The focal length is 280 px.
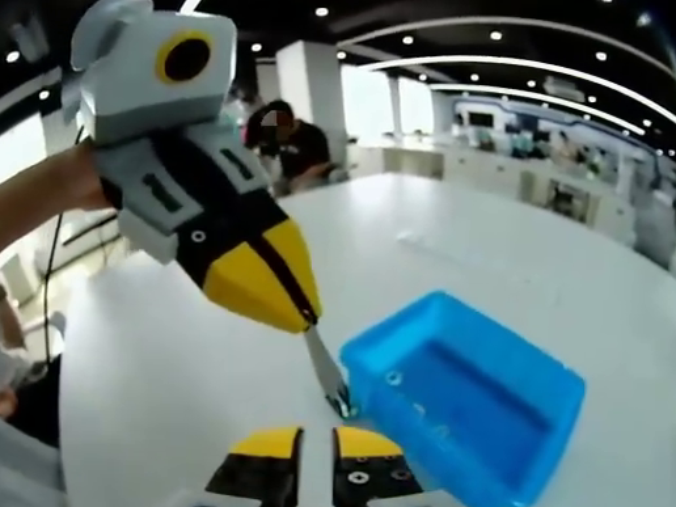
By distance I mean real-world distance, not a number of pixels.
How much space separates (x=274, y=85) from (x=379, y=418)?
4.38 m

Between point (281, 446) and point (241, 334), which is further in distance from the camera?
point (241, 334)

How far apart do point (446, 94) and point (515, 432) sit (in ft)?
19.10

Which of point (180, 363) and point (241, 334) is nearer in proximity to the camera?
point (180, 363)

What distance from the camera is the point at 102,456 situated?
12.8 centimetres

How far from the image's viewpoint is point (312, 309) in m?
0.12

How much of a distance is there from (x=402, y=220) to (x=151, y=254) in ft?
1.79

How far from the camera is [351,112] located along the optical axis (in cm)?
404.1

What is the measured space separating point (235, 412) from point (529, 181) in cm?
282.4

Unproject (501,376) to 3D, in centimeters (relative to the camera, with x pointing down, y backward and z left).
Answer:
(10.4, -20.2, -15.1)

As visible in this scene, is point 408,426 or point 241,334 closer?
point 408,426

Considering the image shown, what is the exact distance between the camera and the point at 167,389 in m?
0.21

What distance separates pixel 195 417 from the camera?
0.19 metres

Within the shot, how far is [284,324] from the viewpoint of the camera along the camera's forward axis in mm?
117

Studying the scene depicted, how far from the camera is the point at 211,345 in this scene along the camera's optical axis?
274mm

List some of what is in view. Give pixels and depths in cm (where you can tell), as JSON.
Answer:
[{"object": "tweezers", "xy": [325, 368]}, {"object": "container", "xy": [469, 408], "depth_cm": 18.8}]

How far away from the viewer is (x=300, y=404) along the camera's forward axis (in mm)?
208

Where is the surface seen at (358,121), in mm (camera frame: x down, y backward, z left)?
(-2160, -4155, -359)
